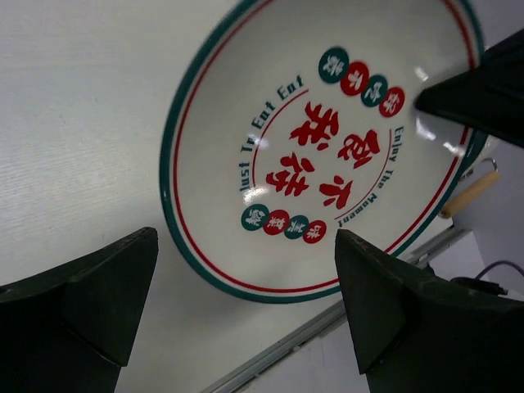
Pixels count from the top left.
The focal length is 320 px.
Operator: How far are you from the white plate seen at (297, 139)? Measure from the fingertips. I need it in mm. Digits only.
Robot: 69
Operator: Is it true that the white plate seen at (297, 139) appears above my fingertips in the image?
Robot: yes
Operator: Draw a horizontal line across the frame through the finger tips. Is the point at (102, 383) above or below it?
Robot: below
